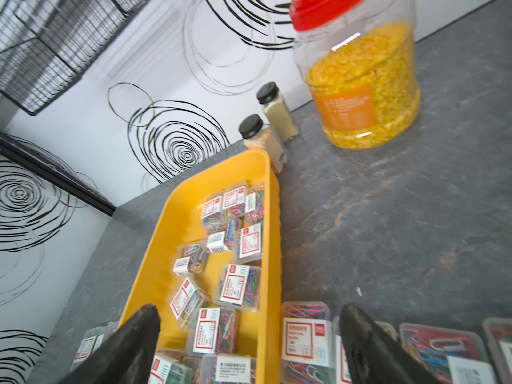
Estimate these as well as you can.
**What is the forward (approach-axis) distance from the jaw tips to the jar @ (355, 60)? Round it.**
22 cm.

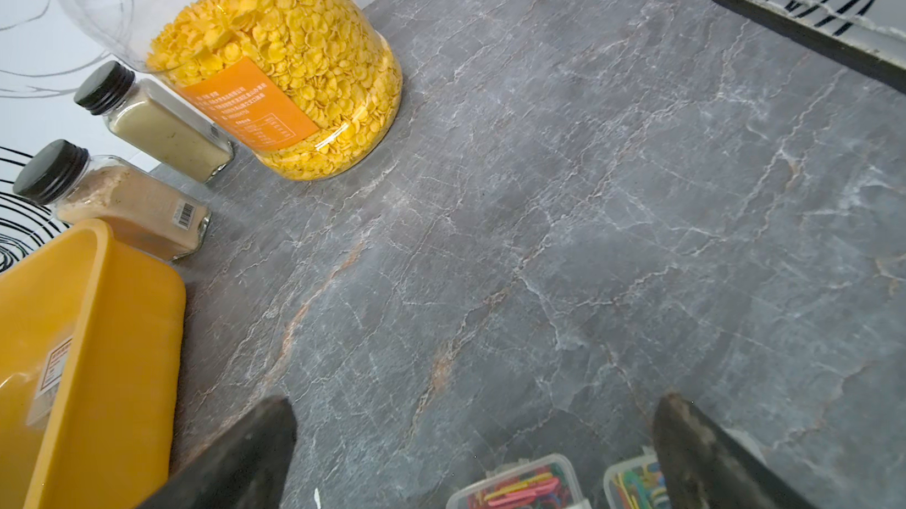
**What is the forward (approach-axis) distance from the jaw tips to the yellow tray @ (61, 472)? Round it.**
3 cm.

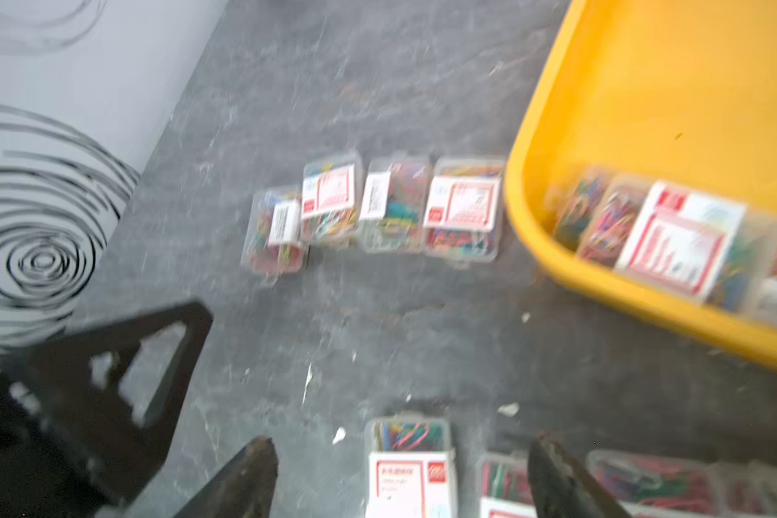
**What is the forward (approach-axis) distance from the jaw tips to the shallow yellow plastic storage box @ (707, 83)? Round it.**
18 cm.

